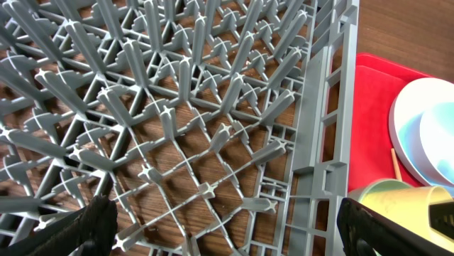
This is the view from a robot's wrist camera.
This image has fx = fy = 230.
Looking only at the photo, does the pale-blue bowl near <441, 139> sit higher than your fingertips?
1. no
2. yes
2
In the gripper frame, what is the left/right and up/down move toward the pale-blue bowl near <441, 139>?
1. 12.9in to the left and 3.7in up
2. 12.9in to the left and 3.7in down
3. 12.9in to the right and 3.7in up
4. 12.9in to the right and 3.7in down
4
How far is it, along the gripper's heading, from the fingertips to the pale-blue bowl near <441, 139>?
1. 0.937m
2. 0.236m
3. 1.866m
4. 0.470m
2
